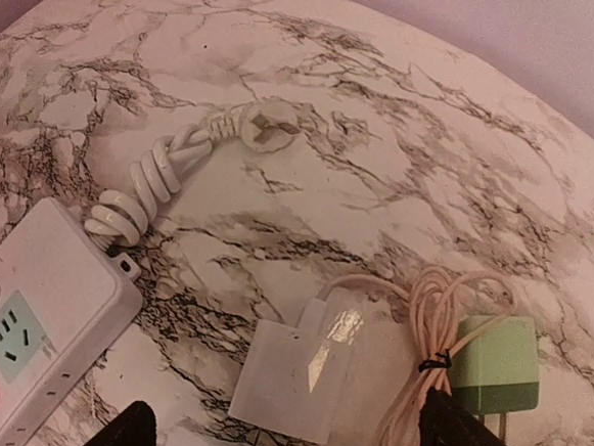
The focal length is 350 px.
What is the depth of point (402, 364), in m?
0.155
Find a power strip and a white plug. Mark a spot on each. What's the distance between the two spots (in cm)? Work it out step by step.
Power strip: at (48, 302), depth ~ 13.6 cm
White plug: at (293, 373), depth ~ 12.9 cm
Gap across the image ~ 11.4 cm
Depth gap = 13.6 - 12.9 = 0.7 cm
Total distance = sqrt(gap across the image**2 + depth gap**2) = sqrt(11.4**2 + 0.7**2) = 11.4 cm
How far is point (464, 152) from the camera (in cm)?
20.3
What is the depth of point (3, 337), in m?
0.129
